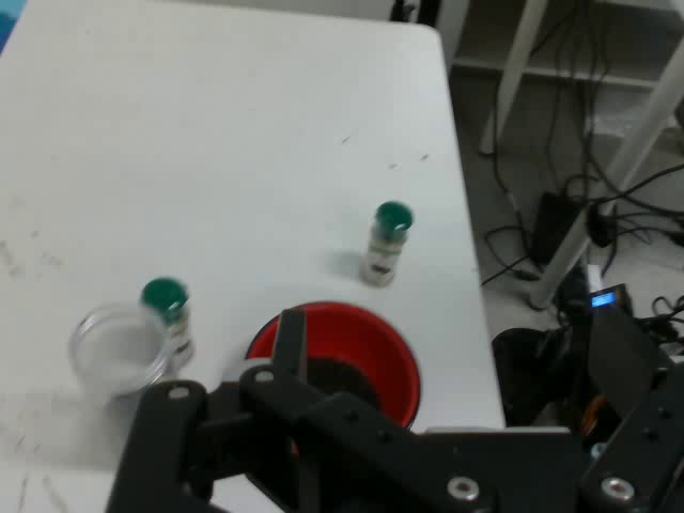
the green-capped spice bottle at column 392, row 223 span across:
33 mm
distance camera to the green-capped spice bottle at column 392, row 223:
615 mm
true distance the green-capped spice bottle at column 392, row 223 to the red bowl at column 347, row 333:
113 mm
